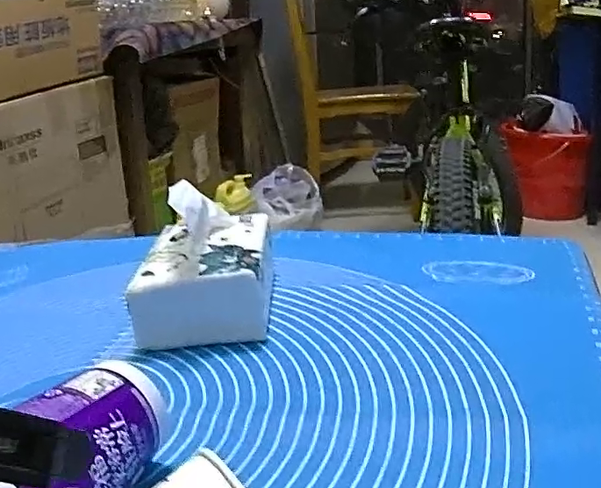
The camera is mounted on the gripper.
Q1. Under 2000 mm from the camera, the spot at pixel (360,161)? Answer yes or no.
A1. no

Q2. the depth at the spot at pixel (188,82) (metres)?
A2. roughly 1.782 m

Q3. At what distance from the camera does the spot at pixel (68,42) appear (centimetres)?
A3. roughly 126.4 cm

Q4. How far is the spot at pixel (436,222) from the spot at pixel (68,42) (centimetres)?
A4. roughly 89.4 cm

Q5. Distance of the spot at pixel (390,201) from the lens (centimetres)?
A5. roughly 242.5 cm

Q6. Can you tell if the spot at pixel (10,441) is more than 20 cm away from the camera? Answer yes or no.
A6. no

